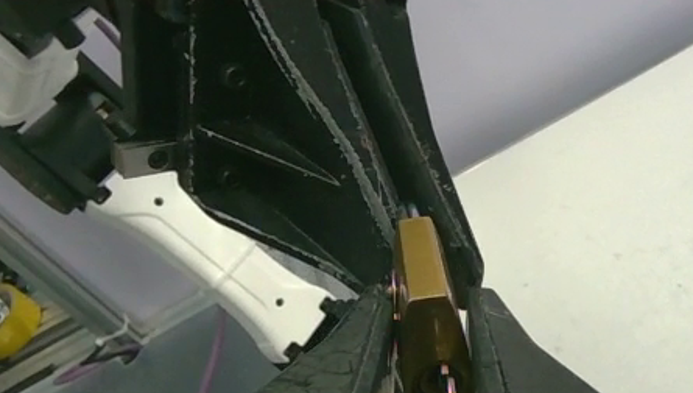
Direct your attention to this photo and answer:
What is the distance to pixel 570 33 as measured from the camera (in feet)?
2.69

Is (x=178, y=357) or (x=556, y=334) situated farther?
(x=178, y=357)

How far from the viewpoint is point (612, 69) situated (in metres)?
0.87

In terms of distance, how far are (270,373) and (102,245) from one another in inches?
9.27

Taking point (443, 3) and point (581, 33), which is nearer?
point (443, 3)

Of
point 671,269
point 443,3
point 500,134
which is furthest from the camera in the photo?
point 500,134

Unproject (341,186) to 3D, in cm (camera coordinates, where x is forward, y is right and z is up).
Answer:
(17.1, -0.1, 0.2)

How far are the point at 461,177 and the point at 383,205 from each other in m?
0.69

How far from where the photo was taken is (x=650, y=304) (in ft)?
1.98

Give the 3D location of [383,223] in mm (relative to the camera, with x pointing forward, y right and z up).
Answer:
(160, 9, -6)

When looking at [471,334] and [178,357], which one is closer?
[471,334]

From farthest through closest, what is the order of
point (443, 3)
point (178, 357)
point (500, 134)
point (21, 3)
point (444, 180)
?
point (500, 134)
point (178, 357)
point (443, 3)
point (21, 3)
point (444, 180)

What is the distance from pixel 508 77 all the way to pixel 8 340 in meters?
0.73

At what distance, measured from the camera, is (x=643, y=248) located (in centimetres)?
64.7

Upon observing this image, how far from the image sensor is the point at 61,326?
0.95 meters

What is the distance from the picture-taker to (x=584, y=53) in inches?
33.07

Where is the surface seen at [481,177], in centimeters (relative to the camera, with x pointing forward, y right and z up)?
(82.1, 16.8, 2.4)

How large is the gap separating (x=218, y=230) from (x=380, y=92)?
1.289ft

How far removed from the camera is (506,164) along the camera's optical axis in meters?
0.81

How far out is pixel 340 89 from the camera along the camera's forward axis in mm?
164

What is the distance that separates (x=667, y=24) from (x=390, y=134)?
82.3 cm

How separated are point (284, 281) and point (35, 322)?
564mm

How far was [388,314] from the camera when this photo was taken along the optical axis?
12.5cm
